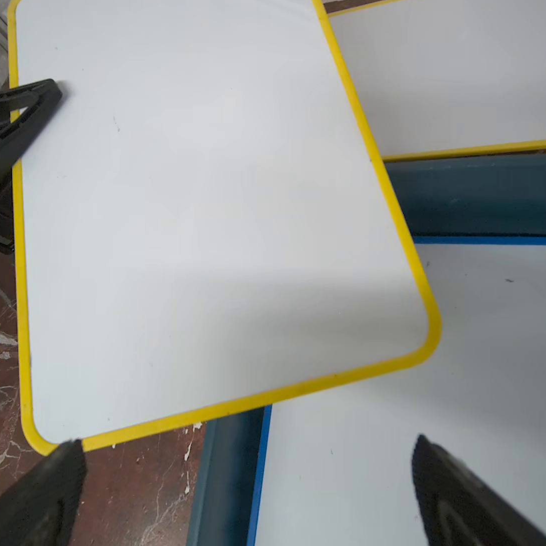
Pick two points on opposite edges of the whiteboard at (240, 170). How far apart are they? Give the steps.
Real size ~ 20.1 cm
Edge pixels: (16, 228), (371, 137)
Size in the image = sqrt((371 - 16)**2 + (228 - 137)**2) = 366 px
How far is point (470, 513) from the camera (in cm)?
7.1
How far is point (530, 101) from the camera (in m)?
0.291
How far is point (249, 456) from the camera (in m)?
0.226
